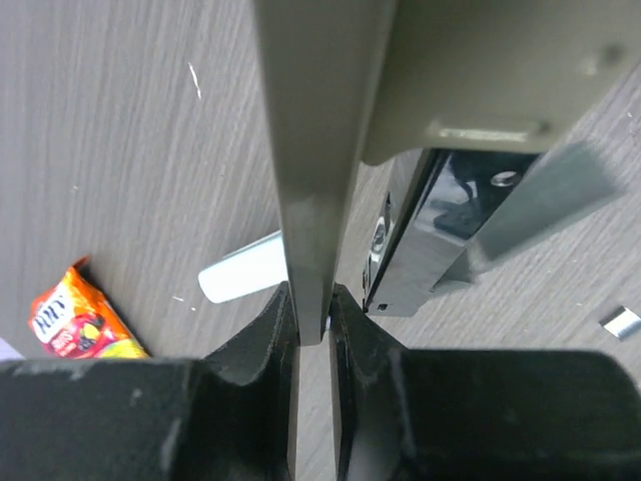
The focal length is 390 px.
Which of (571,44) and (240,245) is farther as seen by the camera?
(240,245)

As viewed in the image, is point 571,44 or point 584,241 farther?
point 584,241

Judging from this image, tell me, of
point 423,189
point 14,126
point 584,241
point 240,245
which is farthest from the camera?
point 14,126

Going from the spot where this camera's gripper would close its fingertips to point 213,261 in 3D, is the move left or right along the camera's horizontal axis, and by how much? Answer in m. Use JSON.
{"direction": "left", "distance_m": 0.085}

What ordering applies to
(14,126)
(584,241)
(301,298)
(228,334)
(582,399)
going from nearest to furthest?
(582,399) → (301,298) → (584,241) → (228,334) → (14,126)

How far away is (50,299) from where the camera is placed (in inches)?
15.32

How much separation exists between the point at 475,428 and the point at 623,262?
0.235m

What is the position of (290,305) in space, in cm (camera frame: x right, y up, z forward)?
(-0.9, -1.9, 11.8)

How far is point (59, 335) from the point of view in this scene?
0.390m

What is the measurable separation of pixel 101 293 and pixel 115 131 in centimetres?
16.8

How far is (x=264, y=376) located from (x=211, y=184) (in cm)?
26.3

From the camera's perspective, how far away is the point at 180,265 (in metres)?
0.342

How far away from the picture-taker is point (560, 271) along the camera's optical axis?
0.224 metres

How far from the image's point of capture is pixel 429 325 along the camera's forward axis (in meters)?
0.266

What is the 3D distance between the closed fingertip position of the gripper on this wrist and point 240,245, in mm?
172

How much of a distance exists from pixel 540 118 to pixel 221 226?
0.282 m

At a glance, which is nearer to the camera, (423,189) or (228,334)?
(423,189)

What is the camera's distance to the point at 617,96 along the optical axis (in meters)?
0.191

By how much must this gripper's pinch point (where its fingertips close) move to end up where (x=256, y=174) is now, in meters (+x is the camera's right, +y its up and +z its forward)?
(-0.043, 0.067, 0.136)

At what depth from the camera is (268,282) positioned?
248mm

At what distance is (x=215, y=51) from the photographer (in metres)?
0.269

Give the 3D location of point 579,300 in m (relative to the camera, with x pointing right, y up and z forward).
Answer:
(0.149, -0.033, 0.224)

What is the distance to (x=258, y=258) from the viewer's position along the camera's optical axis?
0.245m

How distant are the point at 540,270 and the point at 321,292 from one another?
0.183 metres

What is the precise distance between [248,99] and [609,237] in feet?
0.769

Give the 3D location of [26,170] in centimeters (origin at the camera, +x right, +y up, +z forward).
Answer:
(-29.5, 7.2, 38.8)

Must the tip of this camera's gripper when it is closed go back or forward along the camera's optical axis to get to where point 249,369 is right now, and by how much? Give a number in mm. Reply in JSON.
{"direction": "back", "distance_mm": 79}
